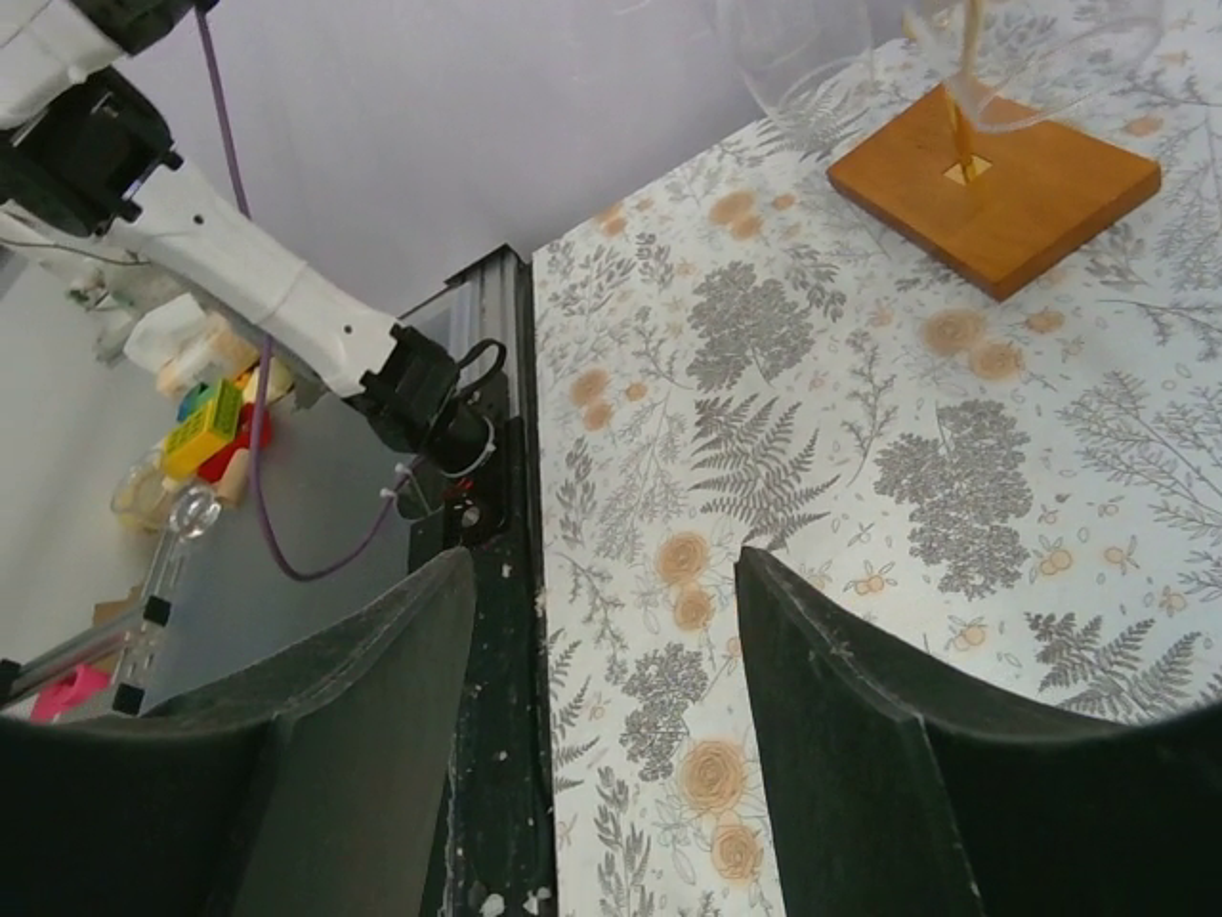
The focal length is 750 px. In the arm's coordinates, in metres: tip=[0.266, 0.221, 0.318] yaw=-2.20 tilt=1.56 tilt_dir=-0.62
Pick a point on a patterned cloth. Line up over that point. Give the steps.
Patterned cloth: pixel (990, 476)
Going straight down, the gripper lands at: (924, 857)
Error right in the picture ≈ 0.086 m
Error up in the picture ≈ 0.191 m
Picture right, in the arm's axes = (cos(yaw), sin(yaw)) = (cos(-2.20), sin(-2.20)) = (-0.589, -0.808)
Picture up, in the arm's axes = (-sin(yaw), cos(yaw)) = (0.808, -0.589)
Move = error right × picture right + error up × picture up = 0.086 × (-0.589, -0.808) + 0.191 × (0.808, -0.589) = (0.104, -0.182) m
Goal = tip + move = (0.266, 0.221) + (0.104, -0.182) = (0.370, 0.039) m
Length of the move = √(0.104² + (-0.182)²) = 0.210 m
Lined up before the move (within 0.02 m)? 0.210 ≥ 0.02, so no
